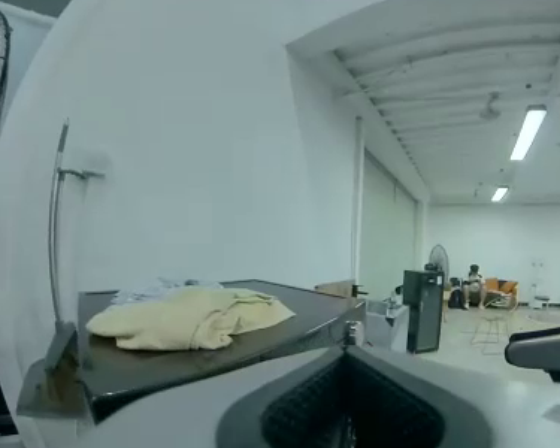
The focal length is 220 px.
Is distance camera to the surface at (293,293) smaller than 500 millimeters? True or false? false
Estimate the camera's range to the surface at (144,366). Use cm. about 22.6 centimeters
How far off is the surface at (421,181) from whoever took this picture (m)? about 3.976 meters
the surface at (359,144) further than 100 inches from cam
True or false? false
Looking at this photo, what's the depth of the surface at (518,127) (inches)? about 63.5 inches
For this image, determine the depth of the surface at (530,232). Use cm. about 285.8 centimeters
